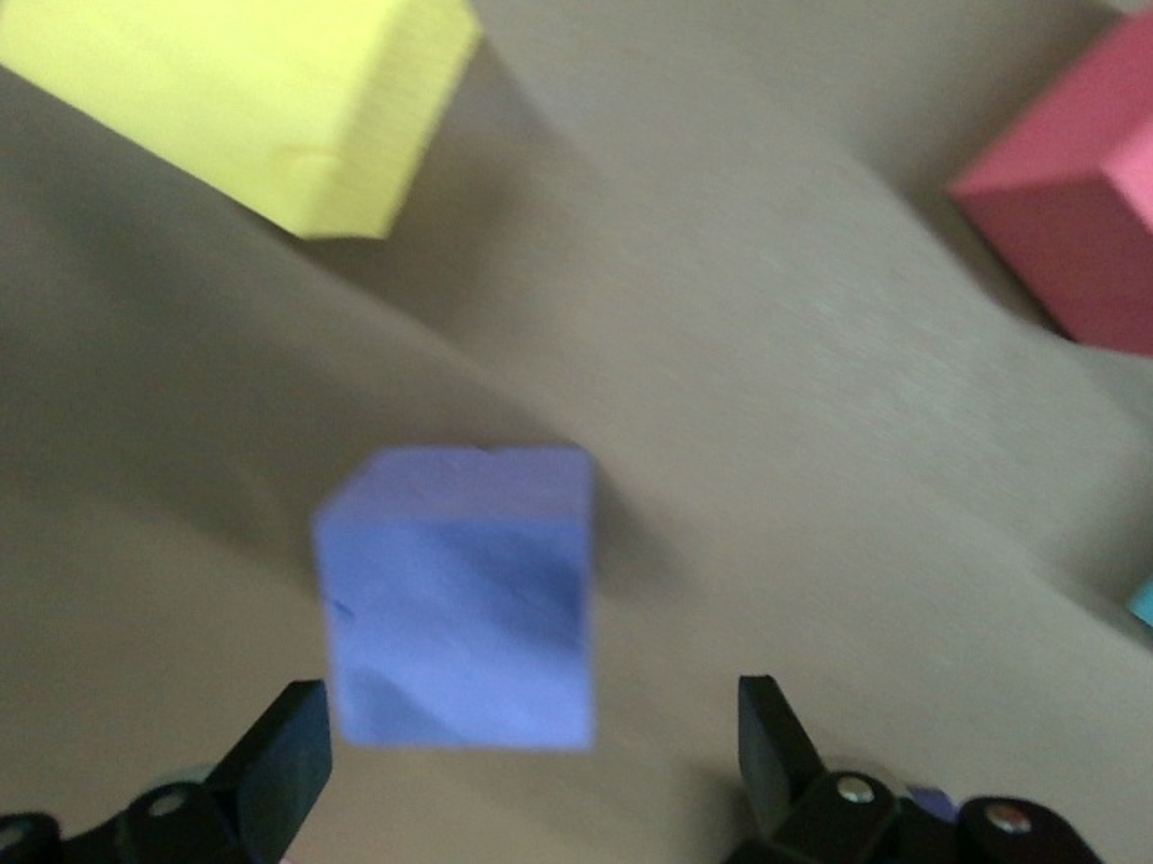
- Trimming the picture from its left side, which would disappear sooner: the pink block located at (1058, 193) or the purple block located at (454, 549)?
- The purple block
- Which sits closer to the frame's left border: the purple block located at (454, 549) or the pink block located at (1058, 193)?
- The purple block
